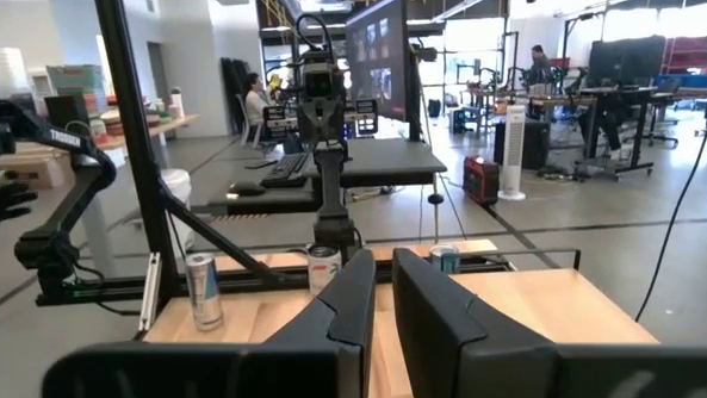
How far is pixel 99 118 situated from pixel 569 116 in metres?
5.06

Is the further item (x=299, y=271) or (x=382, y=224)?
(x=382, y=224)

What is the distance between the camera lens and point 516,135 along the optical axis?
3685 mm

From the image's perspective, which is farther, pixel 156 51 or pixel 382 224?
pixel 156 51

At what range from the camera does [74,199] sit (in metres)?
0.85

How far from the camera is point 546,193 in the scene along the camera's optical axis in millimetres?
3853

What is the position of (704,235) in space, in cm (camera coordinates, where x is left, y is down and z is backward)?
(-255.4, 26.5, -283.7)

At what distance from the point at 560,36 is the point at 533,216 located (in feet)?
10.57

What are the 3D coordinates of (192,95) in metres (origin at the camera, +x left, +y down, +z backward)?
(2.434, -1.560, -5.831)

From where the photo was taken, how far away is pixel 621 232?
2.94 meters

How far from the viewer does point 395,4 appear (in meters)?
1.11

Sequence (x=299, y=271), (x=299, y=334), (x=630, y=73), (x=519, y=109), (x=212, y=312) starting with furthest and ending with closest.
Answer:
(x=630, y=73), (x=519, y=109), (x=299, y=271), (x=212, y=312), (x=299, y=334)

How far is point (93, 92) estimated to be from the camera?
7.373 ft

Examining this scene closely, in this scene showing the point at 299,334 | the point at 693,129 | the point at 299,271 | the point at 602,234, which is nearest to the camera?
the point at 299,334

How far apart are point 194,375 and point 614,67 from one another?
16.641ft

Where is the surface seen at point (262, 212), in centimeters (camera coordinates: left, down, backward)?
(29.2, 4.4, -125.4)

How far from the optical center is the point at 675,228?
2.98 meters

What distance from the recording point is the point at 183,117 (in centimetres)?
308.1

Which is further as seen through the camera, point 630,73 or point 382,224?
point 630,73

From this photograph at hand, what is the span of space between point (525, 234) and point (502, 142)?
1331 mm

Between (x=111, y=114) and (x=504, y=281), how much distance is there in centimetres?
242.2

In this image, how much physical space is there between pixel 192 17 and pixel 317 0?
71.50 inches

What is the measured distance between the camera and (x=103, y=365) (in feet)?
0.12
